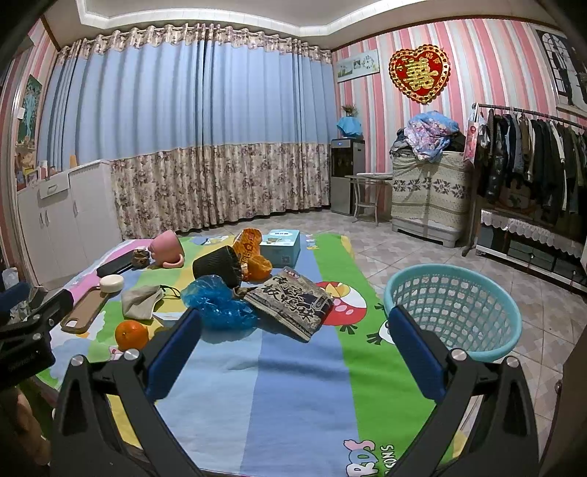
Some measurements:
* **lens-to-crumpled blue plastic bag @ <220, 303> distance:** 0.3 m
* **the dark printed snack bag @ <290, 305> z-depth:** 0.3 m
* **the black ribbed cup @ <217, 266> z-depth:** 0.4 m
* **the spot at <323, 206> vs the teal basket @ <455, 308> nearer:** the teal basket @ <455, 308>
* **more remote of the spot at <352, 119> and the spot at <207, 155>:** the spot at <352, 119>
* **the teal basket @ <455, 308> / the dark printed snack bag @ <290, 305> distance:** 0.3 m
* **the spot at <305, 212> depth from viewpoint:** 3.1 m
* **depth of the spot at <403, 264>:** 1.5 m
